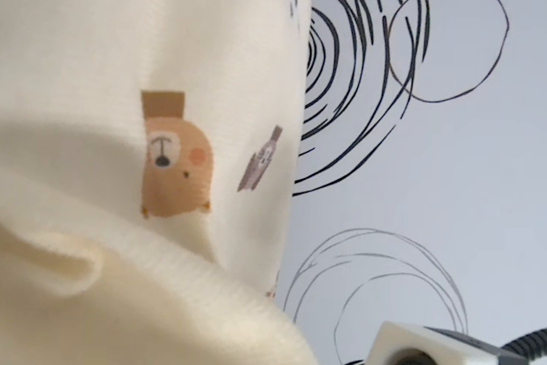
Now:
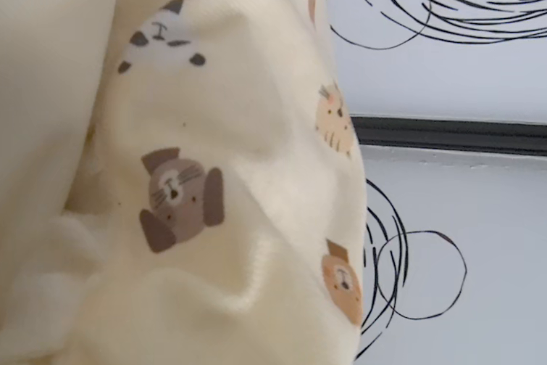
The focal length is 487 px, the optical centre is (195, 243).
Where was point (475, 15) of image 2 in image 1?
out of view
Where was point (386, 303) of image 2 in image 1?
[400, 87]
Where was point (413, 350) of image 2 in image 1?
[435, 142]
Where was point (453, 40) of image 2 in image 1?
out of view
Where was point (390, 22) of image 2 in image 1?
out of view
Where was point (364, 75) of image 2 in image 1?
out of view
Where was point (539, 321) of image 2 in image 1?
out of view
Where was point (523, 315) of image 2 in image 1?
out of view
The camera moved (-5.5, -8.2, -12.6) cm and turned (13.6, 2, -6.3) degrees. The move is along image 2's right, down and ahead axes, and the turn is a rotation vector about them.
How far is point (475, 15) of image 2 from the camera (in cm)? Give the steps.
Same point in image 1: out of view, so can't triangulate
Estimated depth ~ 49.8 cm
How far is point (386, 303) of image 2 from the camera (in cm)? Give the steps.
Same point in image 1: (400, 87)
Lens distortion: small, but non-square pixels can throw off triangulation
Estimated depth ~ 66.8 cm
